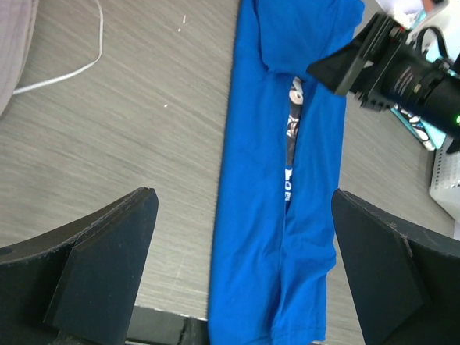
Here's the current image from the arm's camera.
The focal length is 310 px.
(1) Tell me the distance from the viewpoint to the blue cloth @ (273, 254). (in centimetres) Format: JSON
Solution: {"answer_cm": 43.2}
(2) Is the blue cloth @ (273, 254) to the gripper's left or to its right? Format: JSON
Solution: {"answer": "right"}
